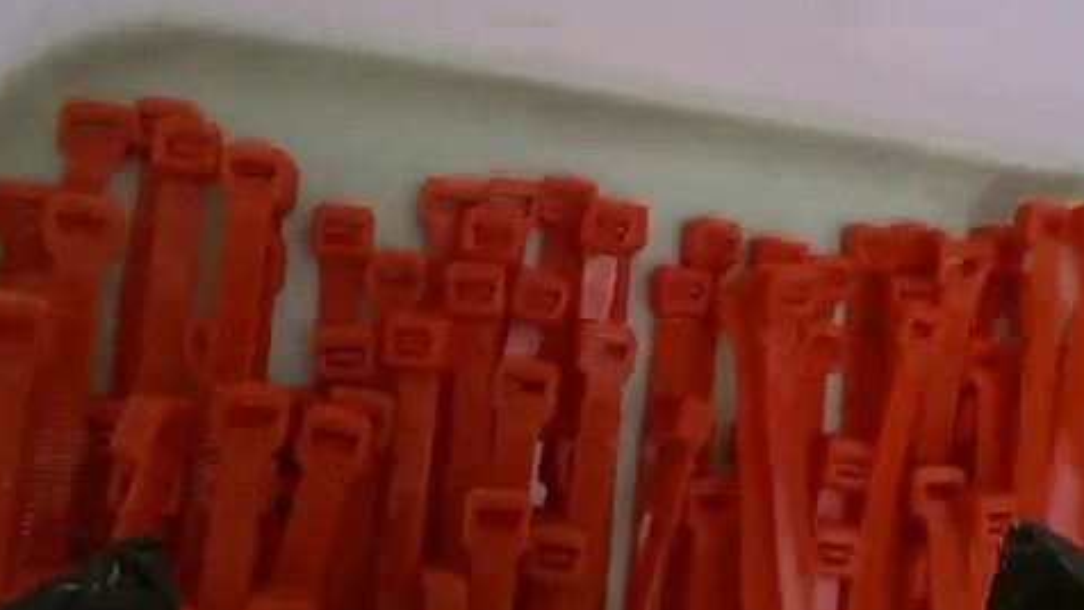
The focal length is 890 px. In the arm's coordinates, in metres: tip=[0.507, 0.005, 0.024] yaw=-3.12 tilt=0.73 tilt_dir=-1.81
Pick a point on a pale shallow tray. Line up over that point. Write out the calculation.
Pale shallow tray: pixel (367, 126)
Spot straight below the gripper: (536, 553)
Offset right in the image ≈ -0.027 m
Offset up in the image ≈ 0.065 m
Image right, in the arm's axes = (cos(yaw), sin(yaw)) = (cos(-3.12), sin(-3.12)) = (-1.000, -0.022)
Image up, in the arm's axes = (-sin(yaw), cos(yaw)) = (0.022, -1.000)
Move = offset right * image right + offset up * image up = -0.027 * (-1.000, -0.022) + 0.065 * (0.022, -1.000) = (0.028, -0.064) m
Goal = tip + move = (0.507, 0.005) + (0.028, -0.064) = (0.535, -0.059) m
Length of the move = sqrt(0.028^2 + (-0.064)^2) = 0.070 m
Lined up before moving (within 0.02 m)? 0.070 >= 0.02, so no
